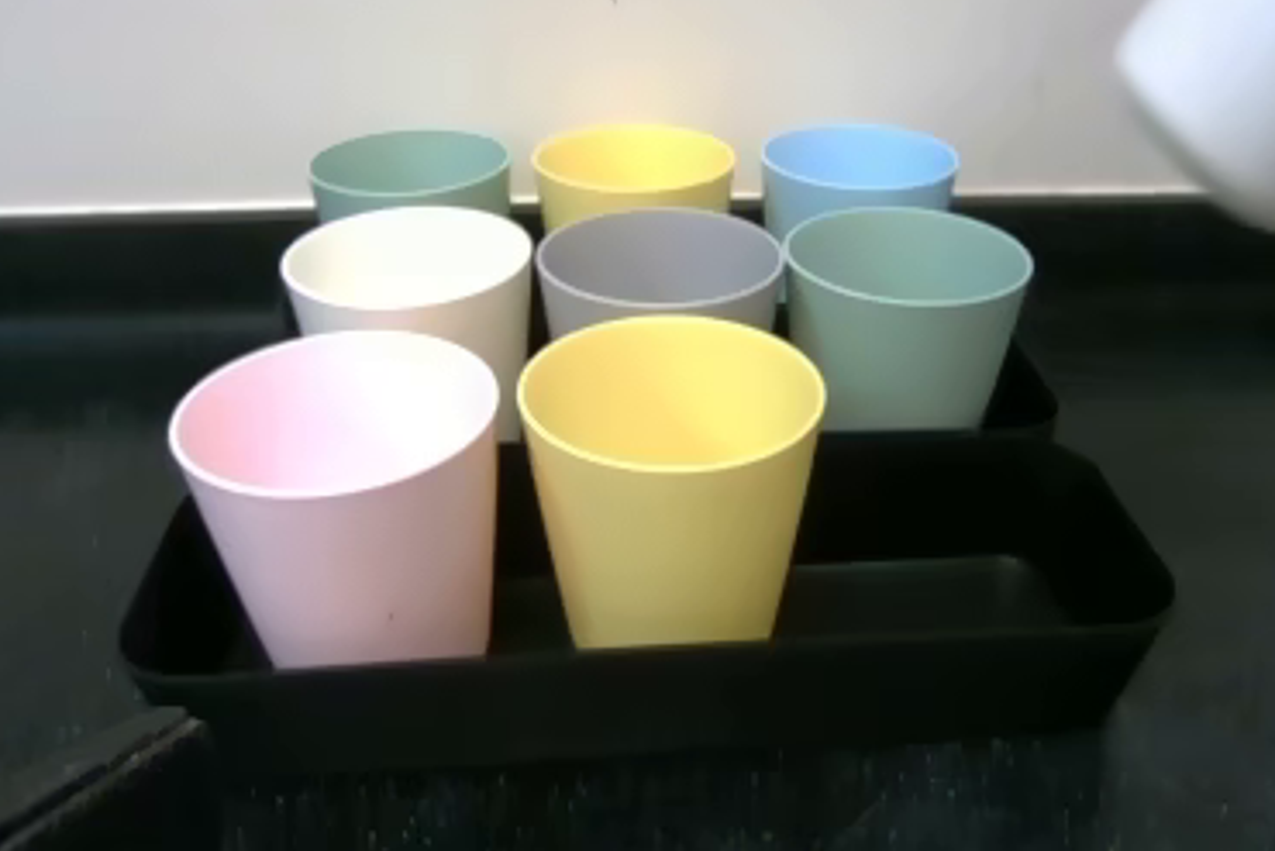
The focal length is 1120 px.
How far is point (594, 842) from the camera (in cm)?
27.1
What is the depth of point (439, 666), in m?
0.263
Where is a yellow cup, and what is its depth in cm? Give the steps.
Location: (670, 401)
Edge pixels: (667, 320), (685, 643)
Size in pixels = √((685 − 667)² + (643 − 320)²) = 324 px
True size ≈ 8.7 cm
Depth = focal length × true size / size in pixels = 1120 × 8.7 / 324 = 30.1 cm
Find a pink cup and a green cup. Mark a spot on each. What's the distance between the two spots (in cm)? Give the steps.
Pink cup: at (335, 449), depth ≈ 30.1 cm
Green cup: at (894, 249), depth ≈ 39.4 cm
Difference across the image ≈ 18.2 cm
Depth difference = 39.4 − 30.1 = 9.3 cm
Distance = √(difference across the image² + depth difference²) = √(18.2² + 9.3²) = 20.4 cm
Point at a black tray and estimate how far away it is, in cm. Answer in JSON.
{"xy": [976, 597], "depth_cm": 34.8}
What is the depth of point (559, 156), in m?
0.455
